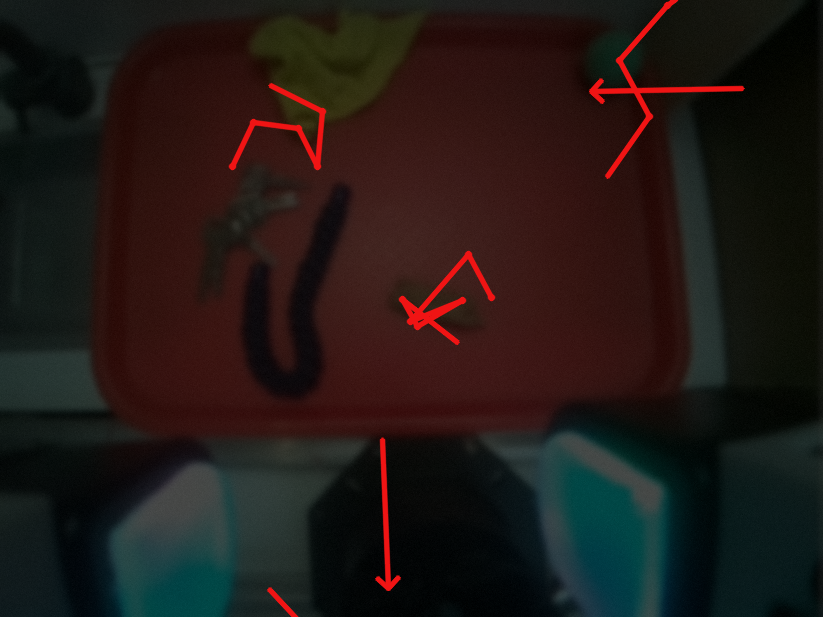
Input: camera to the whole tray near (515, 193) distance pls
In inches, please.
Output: 11.5 inches
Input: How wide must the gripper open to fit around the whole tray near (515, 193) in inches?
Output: 9.4 inches
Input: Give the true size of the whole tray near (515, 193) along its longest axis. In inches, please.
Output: 15.6 inches
